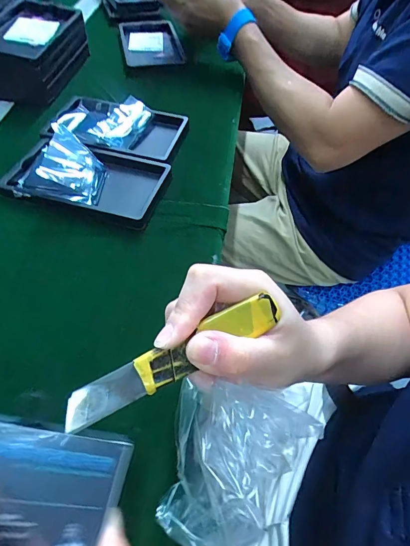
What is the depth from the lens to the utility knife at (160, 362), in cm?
17.3
